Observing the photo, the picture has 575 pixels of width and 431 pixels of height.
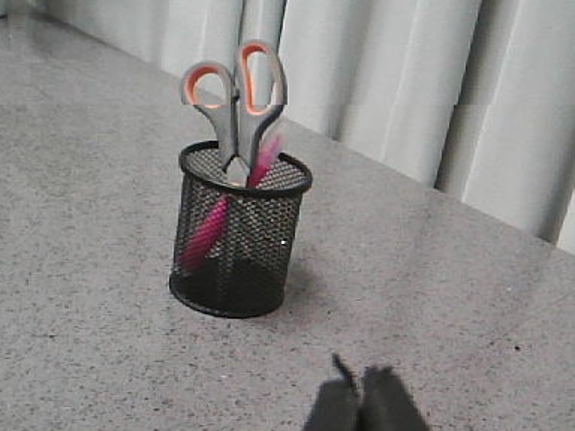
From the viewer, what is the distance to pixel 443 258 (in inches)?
26.02

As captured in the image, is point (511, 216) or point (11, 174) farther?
point (511, 216)

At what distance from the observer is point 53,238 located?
1.844 ft

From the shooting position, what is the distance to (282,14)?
93.7cm

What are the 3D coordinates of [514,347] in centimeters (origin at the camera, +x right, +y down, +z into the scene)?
(17.0, 9.9, 53.2)

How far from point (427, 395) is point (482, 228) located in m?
0.33

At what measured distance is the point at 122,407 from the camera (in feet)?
1.31

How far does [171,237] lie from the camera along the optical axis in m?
0.60

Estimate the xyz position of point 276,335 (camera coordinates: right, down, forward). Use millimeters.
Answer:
(-7, 81, 491)

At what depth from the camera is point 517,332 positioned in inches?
21.86

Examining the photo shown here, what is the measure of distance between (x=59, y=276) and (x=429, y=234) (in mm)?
349

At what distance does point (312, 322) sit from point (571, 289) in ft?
0.90

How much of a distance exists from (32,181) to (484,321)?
0.39 meters

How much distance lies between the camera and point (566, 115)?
0.73 meters

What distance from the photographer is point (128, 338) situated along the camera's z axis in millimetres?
460

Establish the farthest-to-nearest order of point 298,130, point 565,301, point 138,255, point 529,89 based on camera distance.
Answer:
1. point 298,130
2. point 529,89
3. point 565,301
4. point 138,255

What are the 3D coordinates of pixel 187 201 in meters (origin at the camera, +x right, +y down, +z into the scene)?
(-0.065, -0.009, 0.494)

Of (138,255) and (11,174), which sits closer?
(138,255)

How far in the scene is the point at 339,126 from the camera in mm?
927

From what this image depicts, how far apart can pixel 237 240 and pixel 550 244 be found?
42.1cm

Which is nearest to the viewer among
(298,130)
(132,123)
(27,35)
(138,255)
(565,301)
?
(138,255)

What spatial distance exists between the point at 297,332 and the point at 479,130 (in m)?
0.38

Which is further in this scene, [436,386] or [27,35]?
[27,35]
